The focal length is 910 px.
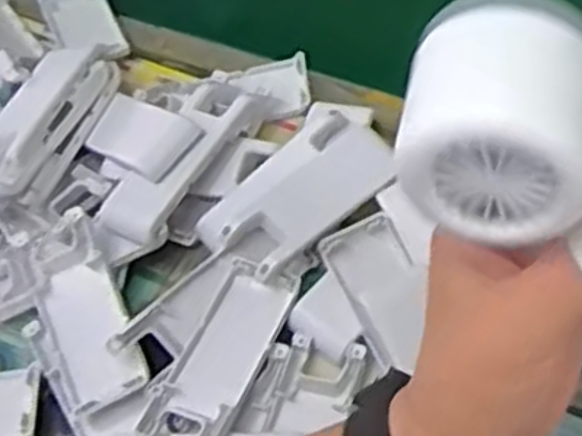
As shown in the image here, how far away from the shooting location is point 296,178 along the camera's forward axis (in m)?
0.514

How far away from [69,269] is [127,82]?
0.137m

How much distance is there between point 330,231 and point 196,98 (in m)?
0.125

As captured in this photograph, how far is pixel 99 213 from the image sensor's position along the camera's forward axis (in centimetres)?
54.0

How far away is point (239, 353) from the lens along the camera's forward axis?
0.487m

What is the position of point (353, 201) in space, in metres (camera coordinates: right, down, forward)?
(0.035, -0.009, 0.503)

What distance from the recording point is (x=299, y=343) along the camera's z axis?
48.7 centimetres

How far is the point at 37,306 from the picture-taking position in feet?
1.751

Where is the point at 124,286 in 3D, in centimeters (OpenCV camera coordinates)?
(-8.4, 3.6, 53.9)

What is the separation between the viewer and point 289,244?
49.5 cm

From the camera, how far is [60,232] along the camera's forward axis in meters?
0.536

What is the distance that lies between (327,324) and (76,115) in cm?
19.6

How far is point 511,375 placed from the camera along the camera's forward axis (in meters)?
0.281

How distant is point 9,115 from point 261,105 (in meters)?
0.142

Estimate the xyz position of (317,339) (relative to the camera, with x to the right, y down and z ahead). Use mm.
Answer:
(16, 62, 490)

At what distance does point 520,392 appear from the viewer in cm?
28.5

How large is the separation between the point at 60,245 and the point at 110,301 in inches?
1.63
